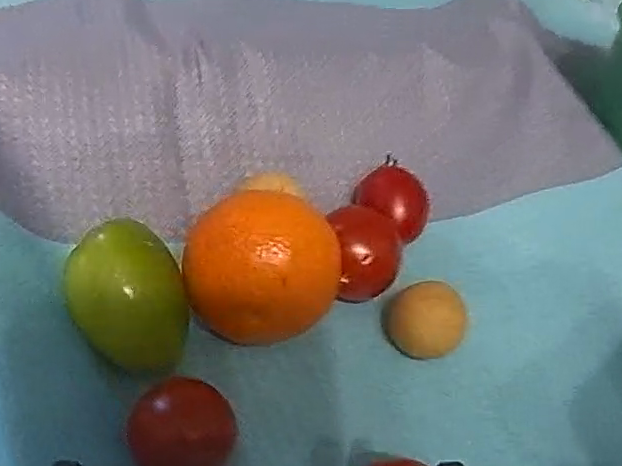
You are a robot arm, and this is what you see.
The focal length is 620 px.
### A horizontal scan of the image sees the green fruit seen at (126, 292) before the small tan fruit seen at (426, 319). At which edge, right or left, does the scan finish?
Right.

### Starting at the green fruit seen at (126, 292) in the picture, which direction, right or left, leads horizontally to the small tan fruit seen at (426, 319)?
Right.

